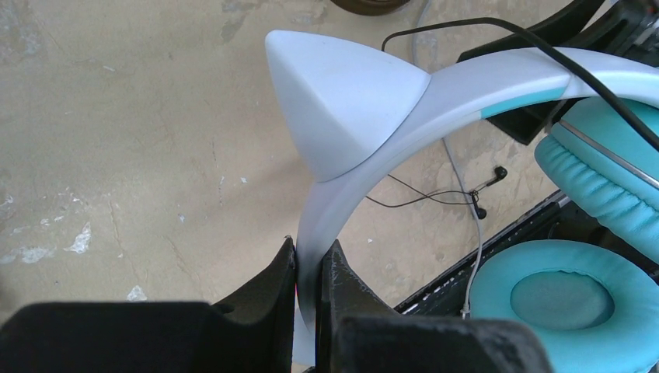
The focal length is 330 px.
Which is the more faraway one, the spot at x=62, y=97 or the spot at x=630, y=119? The spot at x=62, y=97 is more distant.
Assess if the spot at x=165, y=112 is at a larger distance from the camera than the spot at x=485, y=78. Yes
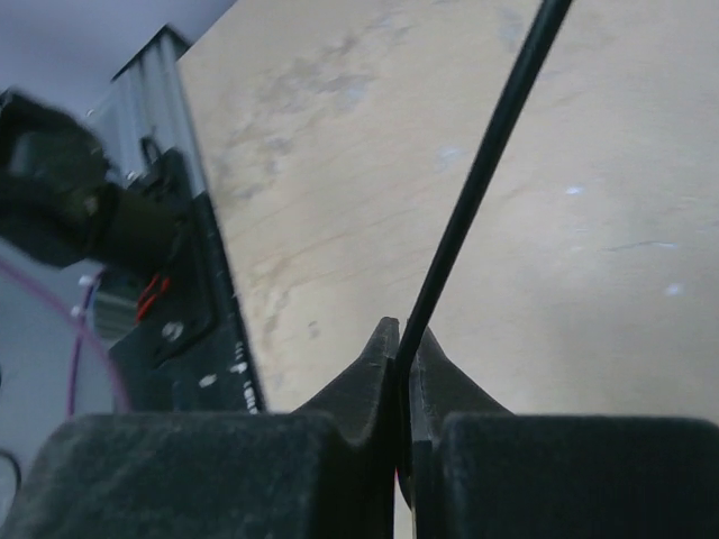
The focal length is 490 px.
Which is the more faraway one, the spot at x=563, y=297 or the spot at x=554, y=56? The spot at x=554, y=56 is more distant.
Assess if the spot at x=55, y=211 is at a larger distance from the camera than the spot at x=715, y=145. Yes
